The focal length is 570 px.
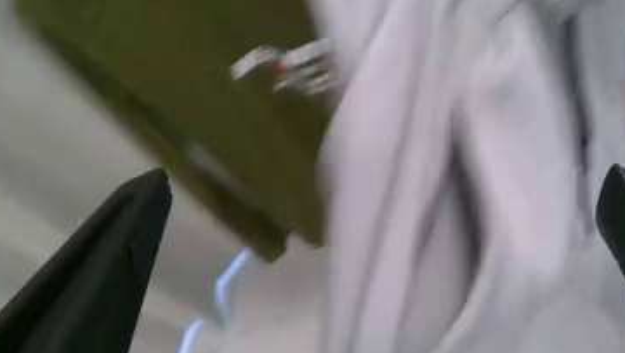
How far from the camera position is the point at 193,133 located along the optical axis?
67.2cm

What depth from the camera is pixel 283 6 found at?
563 mm

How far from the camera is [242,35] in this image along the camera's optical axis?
58.5cm

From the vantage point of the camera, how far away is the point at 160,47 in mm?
585

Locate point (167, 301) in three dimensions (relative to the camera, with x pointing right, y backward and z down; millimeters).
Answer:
(-340, -1340, 298)

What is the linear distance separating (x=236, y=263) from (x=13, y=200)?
62.9cm

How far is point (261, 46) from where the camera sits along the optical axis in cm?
59.6

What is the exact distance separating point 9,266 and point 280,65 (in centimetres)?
75.6

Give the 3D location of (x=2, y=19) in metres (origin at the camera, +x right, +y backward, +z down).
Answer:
(-0.504, -0.947, -0.255)

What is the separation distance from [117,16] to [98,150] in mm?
640

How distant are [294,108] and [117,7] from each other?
0.22m

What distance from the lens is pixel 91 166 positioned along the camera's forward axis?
1142 millimetres

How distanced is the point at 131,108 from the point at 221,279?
936mm

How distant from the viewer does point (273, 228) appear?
2.789 feet

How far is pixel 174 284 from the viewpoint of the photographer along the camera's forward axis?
1340 millimetres

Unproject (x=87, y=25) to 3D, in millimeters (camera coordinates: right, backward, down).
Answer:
(-217, -561, -147)

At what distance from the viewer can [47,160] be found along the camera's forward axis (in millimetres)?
1069
